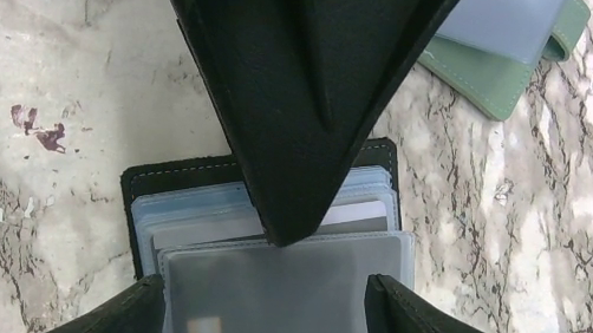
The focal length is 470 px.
From the TCP, which is closer: the card holder located at (138, 194) or the credit cards located at (272, 330)? Reply in plain English. For the card holder located at (138, 194) versus the credit cards located at (272, 330), the item nearer the tool tip is the credit cards.
